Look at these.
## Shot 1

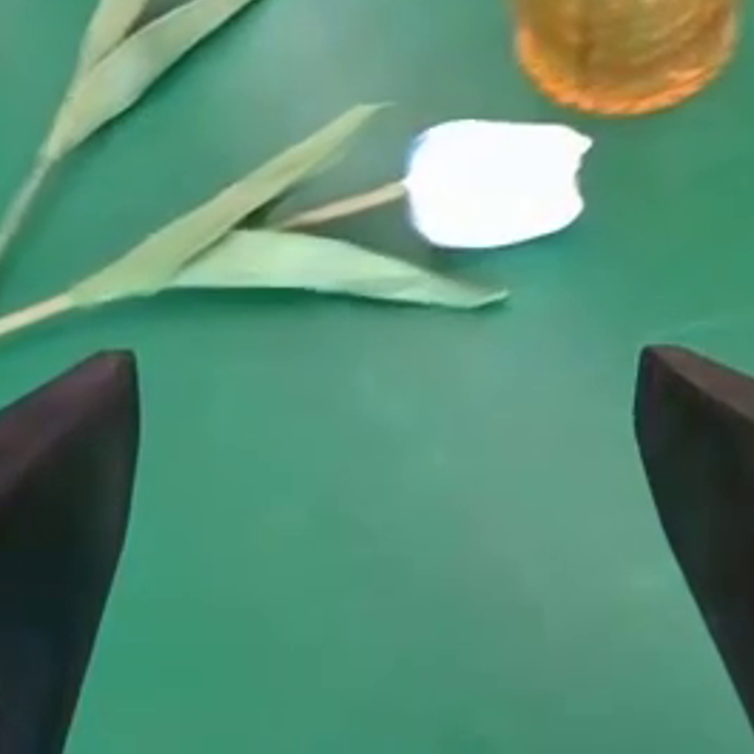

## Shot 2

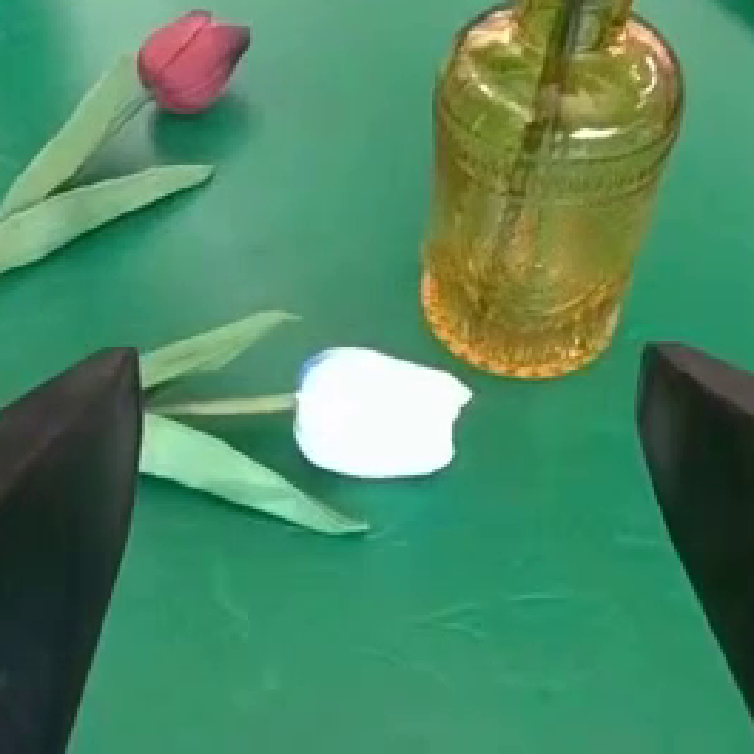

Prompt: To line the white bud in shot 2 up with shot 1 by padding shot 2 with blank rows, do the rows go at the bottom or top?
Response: Bottom

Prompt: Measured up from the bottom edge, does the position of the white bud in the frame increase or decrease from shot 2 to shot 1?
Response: Increase

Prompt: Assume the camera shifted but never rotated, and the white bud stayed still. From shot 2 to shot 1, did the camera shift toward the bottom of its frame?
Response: Yes

